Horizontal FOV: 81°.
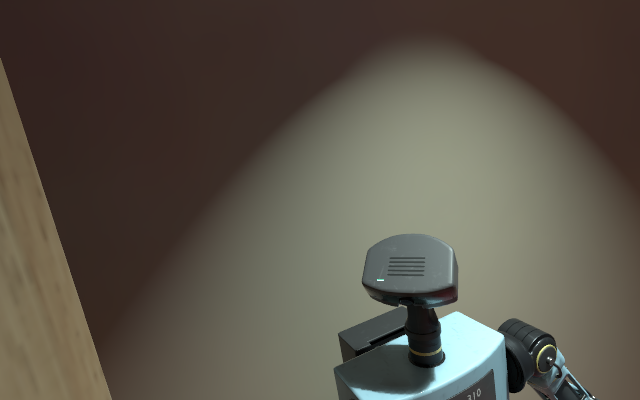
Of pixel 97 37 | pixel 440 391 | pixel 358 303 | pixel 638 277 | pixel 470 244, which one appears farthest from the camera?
pixel 638 277

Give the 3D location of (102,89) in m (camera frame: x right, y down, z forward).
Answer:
(-0.458, -0.233, 0.784)

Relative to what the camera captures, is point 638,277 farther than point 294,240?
Yes

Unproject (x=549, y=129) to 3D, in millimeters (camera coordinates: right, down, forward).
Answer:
(845, -260, 1372)

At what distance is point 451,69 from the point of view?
1156mm

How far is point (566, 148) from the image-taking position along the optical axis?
1.42 m

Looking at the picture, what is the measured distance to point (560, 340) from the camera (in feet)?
5.06

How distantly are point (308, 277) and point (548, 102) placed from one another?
3.549 feet

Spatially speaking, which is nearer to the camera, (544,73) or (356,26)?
(356,26)

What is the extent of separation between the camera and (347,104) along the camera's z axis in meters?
1.02

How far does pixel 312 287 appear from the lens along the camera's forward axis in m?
1.04

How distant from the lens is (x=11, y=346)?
0.13 meters

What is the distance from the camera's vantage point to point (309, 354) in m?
1.06

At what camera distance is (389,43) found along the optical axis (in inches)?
41.56

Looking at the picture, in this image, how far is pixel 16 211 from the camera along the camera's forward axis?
0.14 m

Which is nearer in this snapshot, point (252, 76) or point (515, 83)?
point (252, 76)

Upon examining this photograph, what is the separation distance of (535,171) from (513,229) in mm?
229

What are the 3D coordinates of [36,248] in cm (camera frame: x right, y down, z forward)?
(-11.3, 1.9, 14.9)

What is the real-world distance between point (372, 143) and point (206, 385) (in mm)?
780

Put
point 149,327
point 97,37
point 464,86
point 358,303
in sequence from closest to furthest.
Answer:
point 97,37 < point 149,327 < point 358,303 < point 464,86

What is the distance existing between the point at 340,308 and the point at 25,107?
88.4cm

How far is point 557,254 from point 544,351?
891 millimetres

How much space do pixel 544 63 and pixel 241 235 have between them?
3.972ft
